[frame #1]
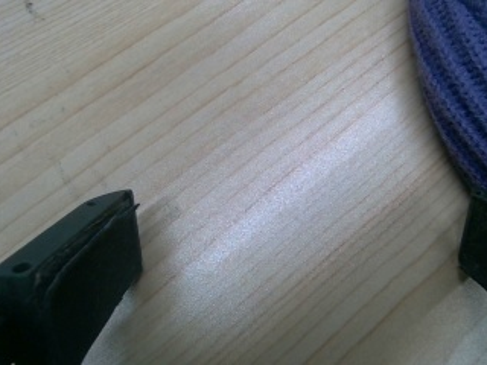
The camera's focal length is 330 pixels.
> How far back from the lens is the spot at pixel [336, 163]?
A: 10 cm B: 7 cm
A
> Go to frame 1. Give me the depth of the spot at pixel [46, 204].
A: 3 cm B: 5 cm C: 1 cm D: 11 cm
D
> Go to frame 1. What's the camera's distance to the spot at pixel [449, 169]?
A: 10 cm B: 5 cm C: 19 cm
A
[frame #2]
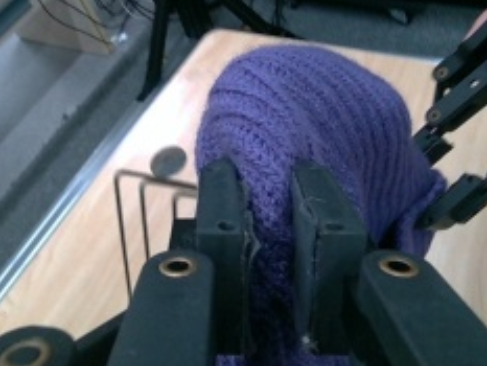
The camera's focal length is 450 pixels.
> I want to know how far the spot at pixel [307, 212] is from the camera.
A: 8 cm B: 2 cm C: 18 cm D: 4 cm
A
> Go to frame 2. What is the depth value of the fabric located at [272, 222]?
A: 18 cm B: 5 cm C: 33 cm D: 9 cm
D
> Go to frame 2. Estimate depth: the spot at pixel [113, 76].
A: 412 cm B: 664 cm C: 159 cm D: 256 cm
C
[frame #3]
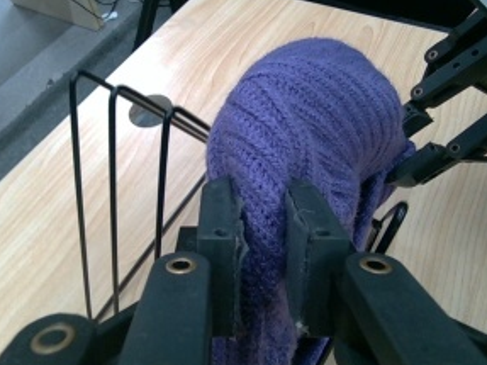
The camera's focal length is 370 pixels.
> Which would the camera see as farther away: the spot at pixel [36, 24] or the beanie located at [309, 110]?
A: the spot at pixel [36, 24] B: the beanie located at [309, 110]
A
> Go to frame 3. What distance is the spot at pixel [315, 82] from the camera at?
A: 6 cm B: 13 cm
B
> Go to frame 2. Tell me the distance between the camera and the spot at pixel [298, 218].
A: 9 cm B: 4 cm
A
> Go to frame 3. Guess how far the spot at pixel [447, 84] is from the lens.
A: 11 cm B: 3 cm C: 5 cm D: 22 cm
D
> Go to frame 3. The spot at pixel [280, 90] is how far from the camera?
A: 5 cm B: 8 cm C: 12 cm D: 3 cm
C
